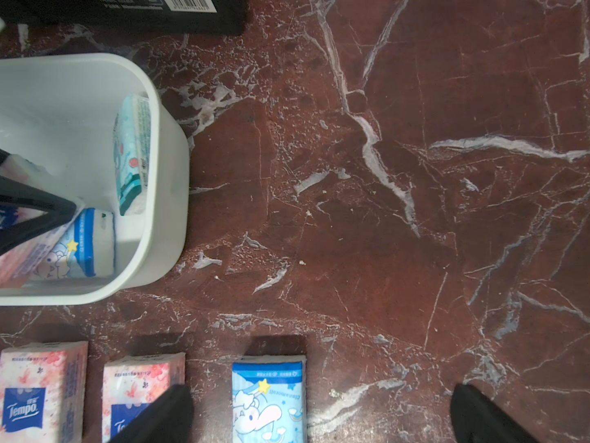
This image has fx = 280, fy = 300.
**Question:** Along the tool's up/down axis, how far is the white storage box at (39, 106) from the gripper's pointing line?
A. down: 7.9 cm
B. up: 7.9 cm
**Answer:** B. up: 7.9 cm

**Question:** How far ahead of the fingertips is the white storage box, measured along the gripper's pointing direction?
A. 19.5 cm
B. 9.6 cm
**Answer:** A. 19.5 cm

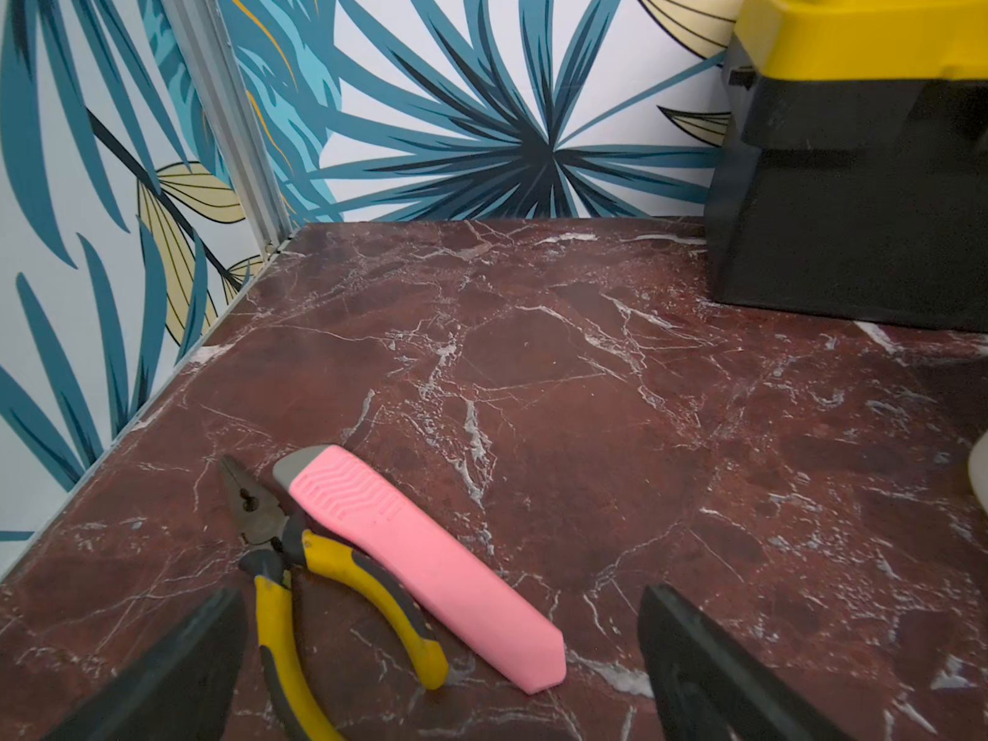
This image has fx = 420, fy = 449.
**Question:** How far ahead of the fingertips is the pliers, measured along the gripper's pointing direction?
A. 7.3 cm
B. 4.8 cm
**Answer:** A. 7.3 cm

